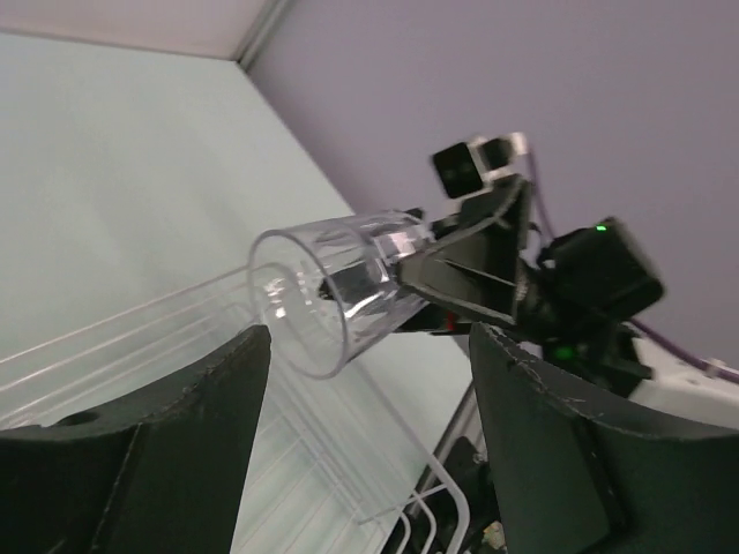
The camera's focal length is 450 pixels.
<question>What's the along-axis gap between the gripper tips and the rack located at (337,462)?</question>
<answer>3.0 inches</answer>
